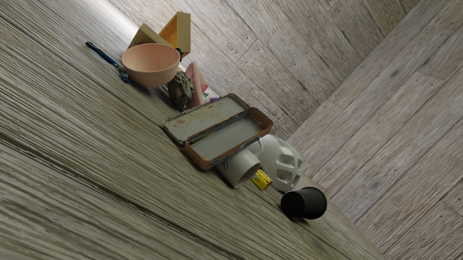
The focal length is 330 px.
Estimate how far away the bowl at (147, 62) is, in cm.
87.8
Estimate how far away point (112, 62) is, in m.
0.79
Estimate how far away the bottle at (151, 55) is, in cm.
95.9
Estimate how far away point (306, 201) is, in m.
0.96
